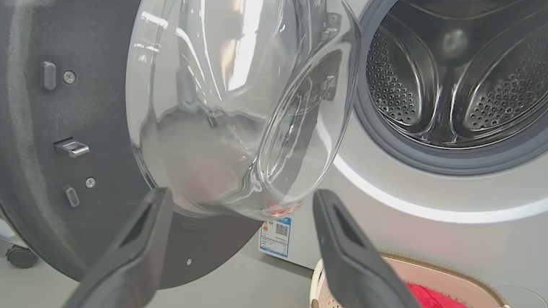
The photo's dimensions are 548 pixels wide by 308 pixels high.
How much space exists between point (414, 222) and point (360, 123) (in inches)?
7.25

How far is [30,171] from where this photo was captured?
0.691ft

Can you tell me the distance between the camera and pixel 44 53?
7.85 inches

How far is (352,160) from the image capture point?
0.606m

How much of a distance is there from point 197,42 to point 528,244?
1.857 ft

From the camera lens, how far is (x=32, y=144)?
0.678ft

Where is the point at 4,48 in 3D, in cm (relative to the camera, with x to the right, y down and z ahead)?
(-15.2, -6.0, 18.8)

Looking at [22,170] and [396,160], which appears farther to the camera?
[396,160]

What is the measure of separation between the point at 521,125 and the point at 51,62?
1.886ft

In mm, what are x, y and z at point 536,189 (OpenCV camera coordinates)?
(376, 52, 520)

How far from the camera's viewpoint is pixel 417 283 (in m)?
0.591

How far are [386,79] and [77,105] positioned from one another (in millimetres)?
481

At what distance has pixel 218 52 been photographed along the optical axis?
0.252 m

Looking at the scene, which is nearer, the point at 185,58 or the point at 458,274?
the point at 185,58

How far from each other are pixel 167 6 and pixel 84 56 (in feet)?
0.216

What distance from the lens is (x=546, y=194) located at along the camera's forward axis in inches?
20.27

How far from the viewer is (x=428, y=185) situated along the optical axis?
576 mm

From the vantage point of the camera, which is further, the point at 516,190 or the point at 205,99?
the point at 516,190

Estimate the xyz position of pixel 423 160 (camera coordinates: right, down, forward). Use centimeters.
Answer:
(23.2, 1.1, 56.3)

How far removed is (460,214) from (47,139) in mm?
570

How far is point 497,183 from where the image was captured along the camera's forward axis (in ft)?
1.769
